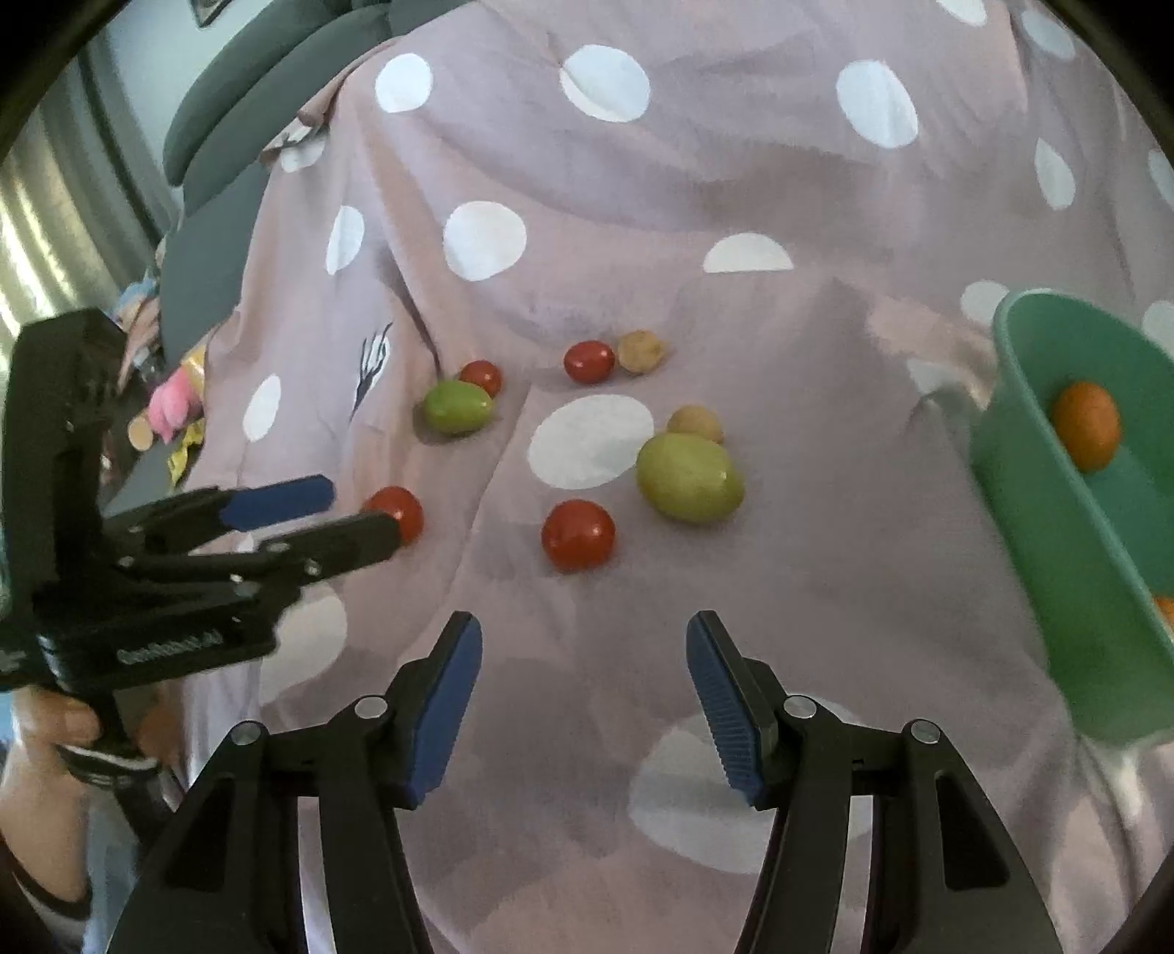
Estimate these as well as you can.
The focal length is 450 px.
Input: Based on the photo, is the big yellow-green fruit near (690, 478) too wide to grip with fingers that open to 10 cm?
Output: nope
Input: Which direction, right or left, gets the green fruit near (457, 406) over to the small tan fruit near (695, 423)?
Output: right
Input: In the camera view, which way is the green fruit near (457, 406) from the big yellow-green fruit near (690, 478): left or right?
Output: left
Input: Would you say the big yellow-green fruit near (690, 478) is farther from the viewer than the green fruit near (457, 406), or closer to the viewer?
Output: closer
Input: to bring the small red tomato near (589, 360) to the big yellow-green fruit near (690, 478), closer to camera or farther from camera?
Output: closer
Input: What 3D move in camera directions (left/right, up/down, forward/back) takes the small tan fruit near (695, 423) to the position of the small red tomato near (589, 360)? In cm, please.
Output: left by 4.6, up by 4.8, forward by 6.3
